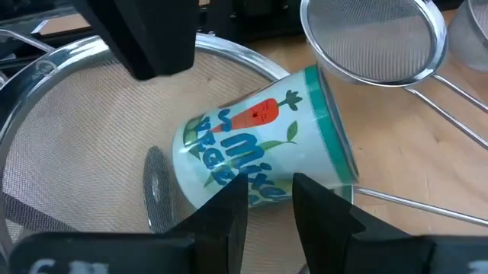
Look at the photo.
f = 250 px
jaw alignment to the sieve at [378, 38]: Right by 98 mm, up by 65 mm.
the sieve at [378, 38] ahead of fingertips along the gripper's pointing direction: 121 mm.
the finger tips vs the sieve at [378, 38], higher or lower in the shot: Lower.
